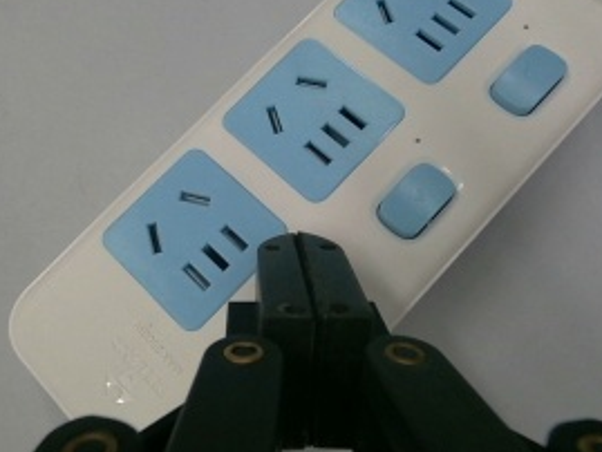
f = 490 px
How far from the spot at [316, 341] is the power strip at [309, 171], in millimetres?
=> 53mm
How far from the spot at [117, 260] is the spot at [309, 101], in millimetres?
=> 61mm
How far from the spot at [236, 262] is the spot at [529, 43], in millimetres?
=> 90mm
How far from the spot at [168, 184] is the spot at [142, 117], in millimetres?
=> 51mm
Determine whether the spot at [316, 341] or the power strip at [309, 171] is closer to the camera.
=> The spot at [316, 341]
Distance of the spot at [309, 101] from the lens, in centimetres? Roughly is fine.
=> 12cm
